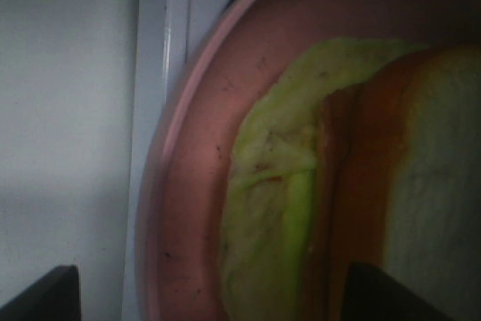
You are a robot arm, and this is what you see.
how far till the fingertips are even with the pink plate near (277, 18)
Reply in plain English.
The pink plate is 7 cm ahead.
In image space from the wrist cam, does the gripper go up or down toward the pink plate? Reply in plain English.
Head up to aim at the pink plate.
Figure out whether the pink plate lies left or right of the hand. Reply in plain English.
Right, no doubt.
